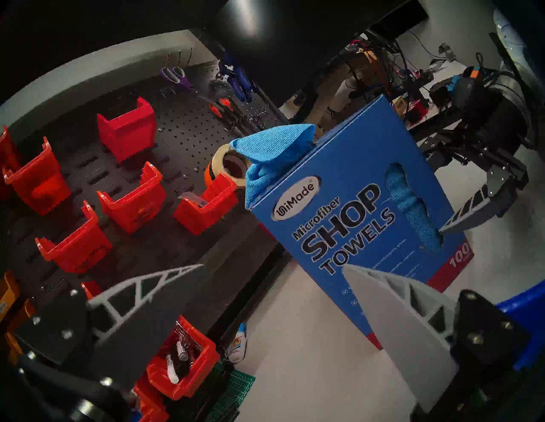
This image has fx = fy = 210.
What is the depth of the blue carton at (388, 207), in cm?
23.0
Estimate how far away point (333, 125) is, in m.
1.17
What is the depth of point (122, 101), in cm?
50.6
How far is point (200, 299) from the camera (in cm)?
46.3
